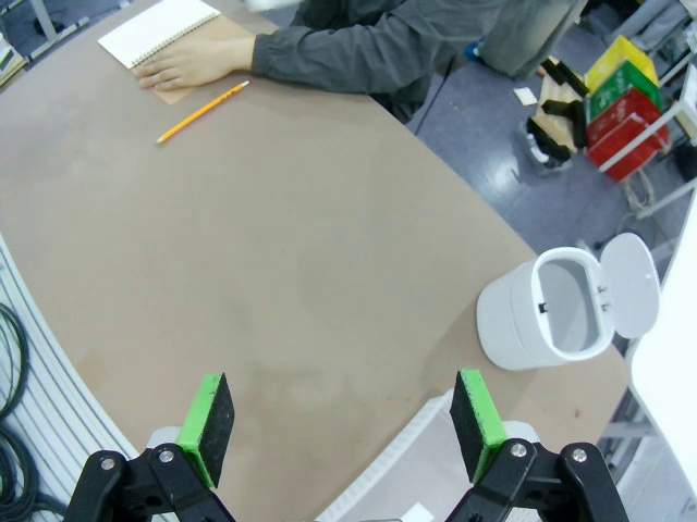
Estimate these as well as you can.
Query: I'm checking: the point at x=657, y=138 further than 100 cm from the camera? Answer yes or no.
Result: Yes
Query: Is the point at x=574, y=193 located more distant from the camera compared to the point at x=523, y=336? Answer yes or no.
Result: Yes
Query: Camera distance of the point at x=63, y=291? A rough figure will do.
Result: The point at x=63, y=291 sits about 43 cm away.
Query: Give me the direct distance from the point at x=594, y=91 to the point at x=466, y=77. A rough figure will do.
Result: 90 cm or so.
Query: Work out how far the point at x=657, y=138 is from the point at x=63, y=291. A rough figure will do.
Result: I get 232 cm.
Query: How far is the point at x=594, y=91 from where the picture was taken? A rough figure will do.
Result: It's about 193 cm away.
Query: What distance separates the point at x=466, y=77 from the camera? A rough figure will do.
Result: Approximately 187 cm.
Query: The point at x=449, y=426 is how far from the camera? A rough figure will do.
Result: Maybe 47 cm.
